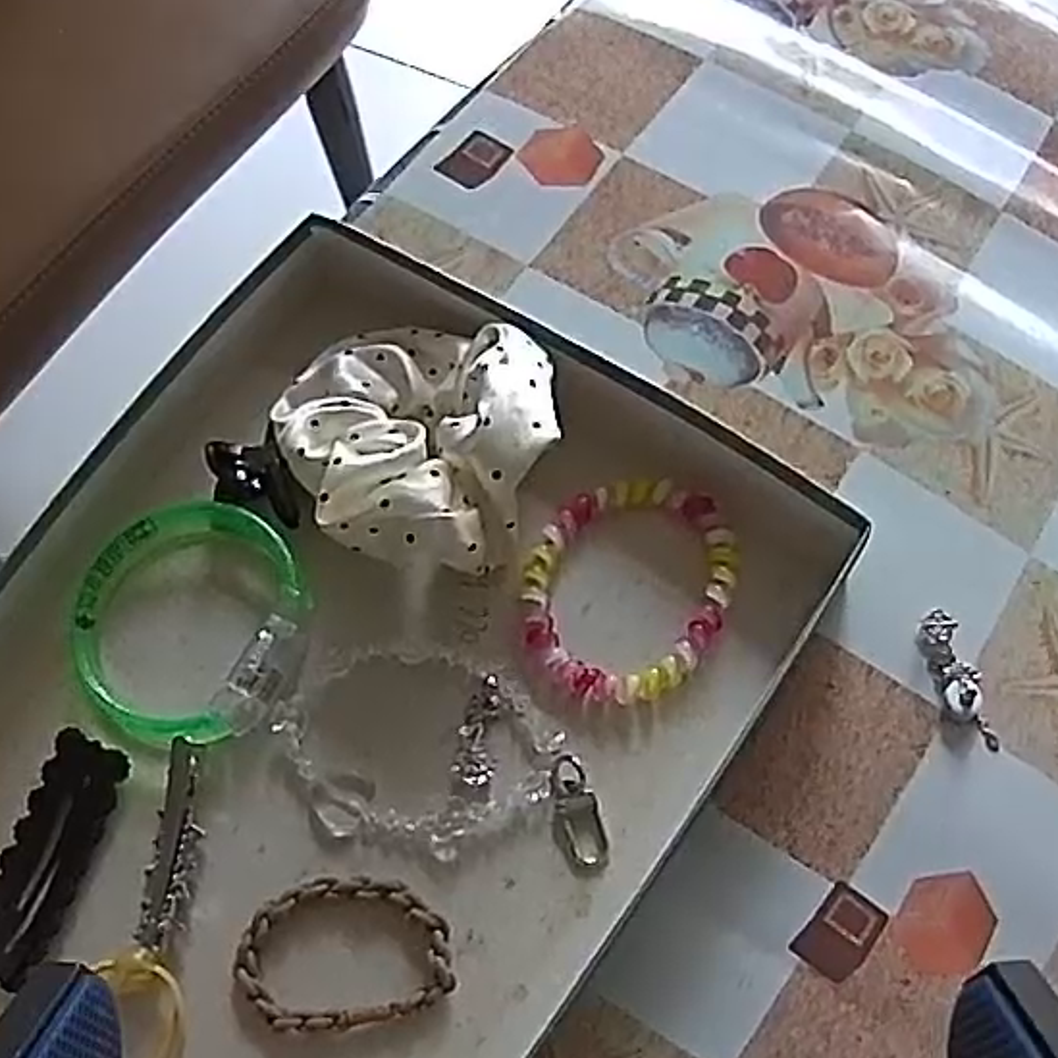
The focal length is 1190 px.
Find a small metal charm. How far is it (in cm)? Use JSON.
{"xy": [951, 675], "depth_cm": 35.5}
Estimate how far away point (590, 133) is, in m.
0.43
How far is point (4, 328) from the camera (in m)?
0.58
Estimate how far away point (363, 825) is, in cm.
34.5
